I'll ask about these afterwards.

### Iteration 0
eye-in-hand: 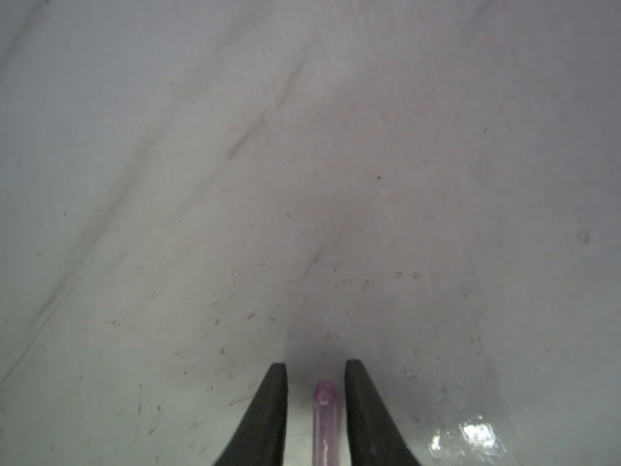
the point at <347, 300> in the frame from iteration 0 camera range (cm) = 9.9

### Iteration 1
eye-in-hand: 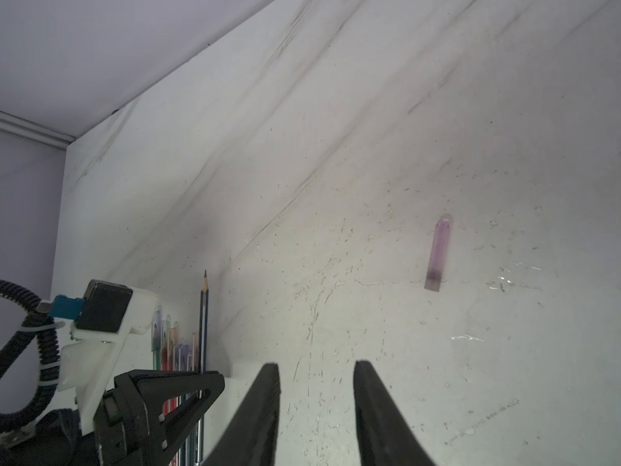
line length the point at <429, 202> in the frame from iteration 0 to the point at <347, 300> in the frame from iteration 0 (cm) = 4.5
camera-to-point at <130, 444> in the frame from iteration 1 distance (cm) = 18.4
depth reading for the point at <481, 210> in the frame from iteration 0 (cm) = 9.1
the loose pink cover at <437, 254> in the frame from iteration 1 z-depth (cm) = 19.0
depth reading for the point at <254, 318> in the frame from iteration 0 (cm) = 10.5
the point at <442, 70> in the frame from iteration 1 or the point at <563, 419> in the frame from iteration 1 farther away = point at <442, 70> in the frame from iteration 1
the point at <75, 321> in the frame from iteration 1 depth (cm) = 18.6
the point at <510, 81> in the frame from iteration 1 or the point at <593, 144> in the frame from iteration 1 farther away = point at <510, 81> in the frame from iteration 1
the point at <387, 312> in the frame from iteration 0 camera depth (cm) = 9.7
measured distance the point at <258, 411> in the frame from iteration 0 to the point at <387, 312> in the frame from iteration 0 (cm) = 5.2
